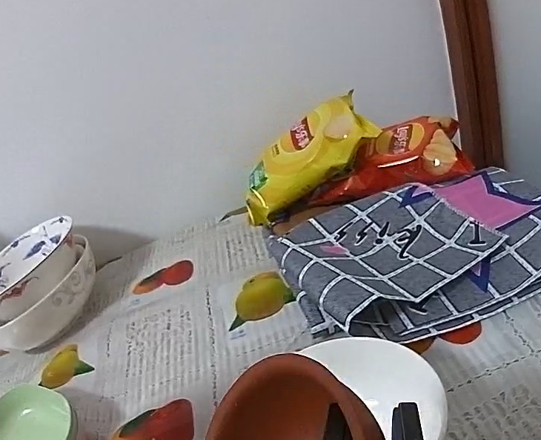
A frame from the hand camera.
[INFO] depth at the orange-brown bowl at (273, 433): 0.12m
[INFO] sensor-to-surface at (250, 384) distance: 0.12m
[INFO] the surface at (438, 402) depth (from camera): 0.22m
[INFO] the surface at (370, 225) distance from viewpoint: 0.43m
